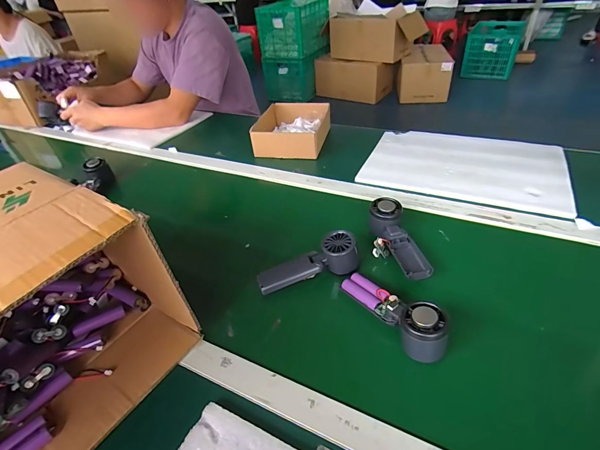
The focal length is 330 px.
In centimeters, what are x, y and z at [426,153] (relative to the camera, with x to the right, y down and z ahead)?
(30.5, -17.1, 80.2)

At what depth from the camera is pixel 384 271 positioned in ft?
1.839

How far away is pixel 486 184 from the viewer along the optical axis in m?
0.679

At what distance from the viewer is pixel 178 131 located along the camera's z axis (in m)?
1.056

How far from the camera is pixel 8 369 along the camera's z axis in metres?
0.364

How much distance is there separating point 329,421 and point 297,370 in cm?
23.0

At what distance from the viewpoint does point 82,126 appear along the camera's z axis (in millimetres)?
1059

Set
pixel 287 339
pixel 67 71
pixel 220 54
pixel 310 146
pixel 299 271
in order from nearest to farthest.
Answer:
pixel 299 271
pixel 287 339
pixel 310 146
pixel 220 54
pixel 67 71

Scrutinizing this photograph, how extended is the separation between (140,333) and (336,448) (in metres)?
0.307

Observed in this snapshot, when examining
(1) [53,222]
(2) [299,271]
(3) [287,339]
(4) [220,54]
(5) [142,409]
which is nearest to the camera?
(1) [53,222]

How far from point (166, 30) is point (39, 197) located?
965 mm

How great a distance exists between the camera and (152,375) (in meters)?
0.428

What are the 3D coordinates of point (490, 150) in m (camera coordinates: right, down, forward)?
(0.444, -0.175, 0.779)

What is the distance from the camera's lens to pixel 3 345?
408 millimetres

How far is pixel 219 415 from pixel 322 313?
0.252 metres

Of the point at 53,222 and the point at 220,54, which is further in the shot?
the point at 220,54

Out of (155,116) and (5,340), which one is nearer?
(5,340)

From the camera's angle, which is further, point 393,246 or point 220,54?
point 220,54

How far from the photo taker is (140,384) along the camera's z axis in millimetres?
419

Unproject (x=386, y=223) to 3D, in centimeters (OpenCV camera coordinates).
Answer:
(15.0, -0.3, 57.7)

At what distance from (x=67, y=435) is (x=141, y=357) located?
106mm

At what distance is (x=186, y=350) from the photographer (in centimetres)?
45.3

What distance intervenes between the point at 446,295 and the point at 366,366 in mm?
184
